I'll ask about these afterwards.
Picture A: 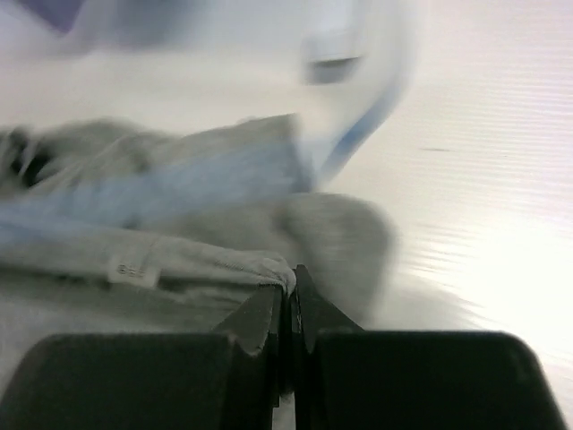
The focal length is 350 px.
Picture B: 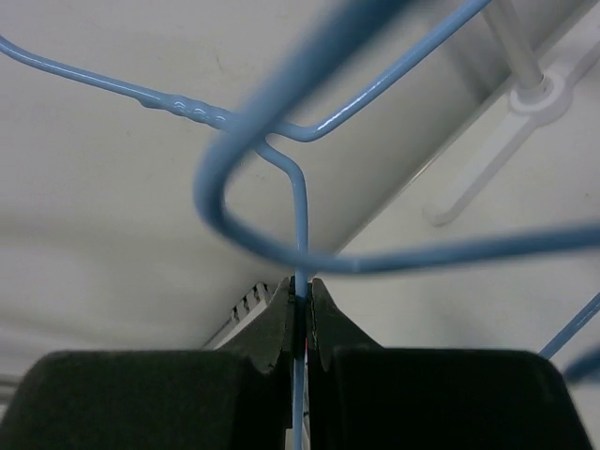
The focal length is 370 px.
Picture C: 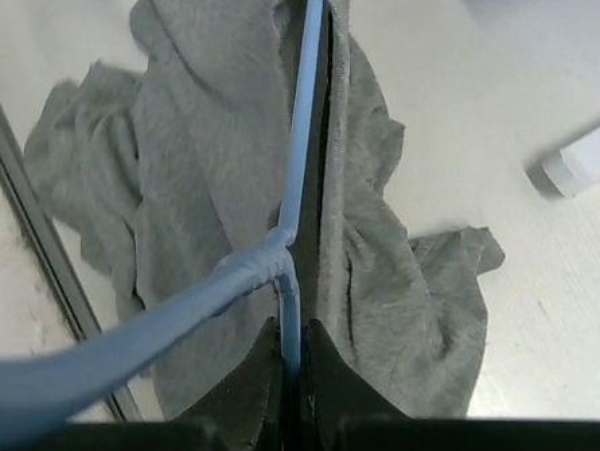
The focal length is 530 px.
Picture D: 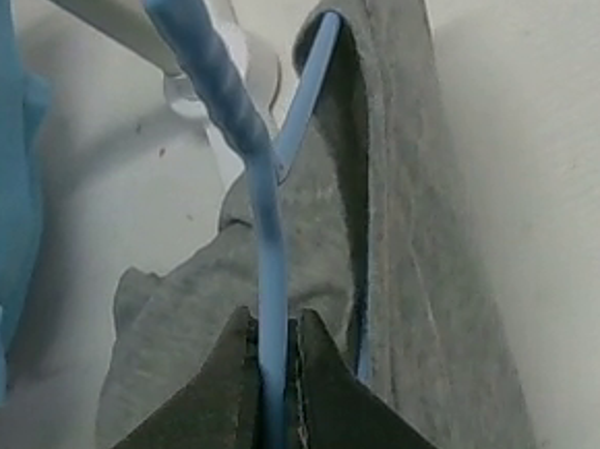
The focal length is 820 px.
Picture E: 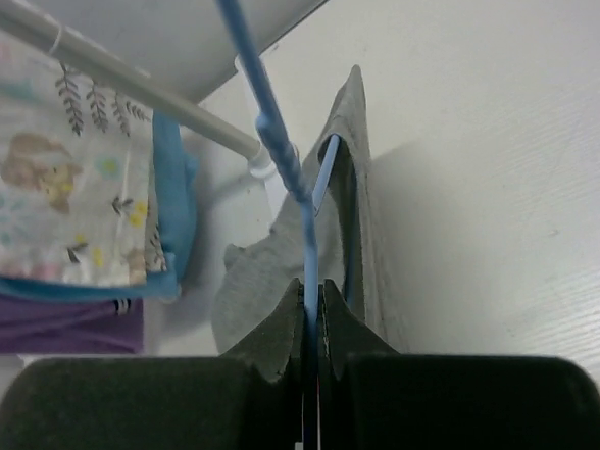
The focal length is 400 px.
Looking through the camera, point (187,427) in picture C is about 1.3 inches away.
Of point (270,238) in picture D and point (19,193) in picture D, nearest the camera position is point (270,238) in picture D.
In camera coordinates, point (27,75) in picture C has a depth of 15.6 inches.
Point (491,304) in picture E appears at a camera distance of 12.1 inches.
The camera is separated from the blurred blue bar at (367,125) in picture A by 8.5 inches.
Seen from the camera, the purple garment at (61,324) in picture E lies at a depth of 17.2 inches.
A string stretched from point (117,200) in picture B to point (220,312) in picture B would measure 11.8 inches.
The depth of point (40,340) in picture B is 24.7 inches.
